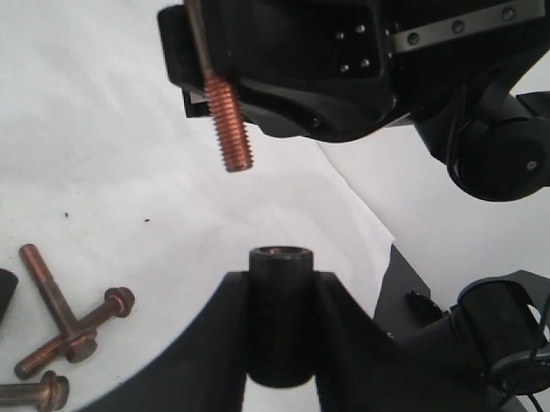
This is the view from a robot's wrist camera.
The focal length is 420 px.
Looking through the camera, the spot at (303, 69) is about 137 mm away.
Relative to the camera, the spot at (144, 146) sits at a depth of 378 mm.
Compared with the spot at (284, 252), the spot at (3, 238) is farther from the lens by 131 mm.
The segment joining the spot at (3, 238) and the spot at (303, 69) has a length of 201 mm.
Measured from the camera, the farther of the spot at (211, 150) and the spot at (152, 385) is the spot at (211, 150).
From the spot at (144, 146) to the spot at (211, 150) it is 94 mm.
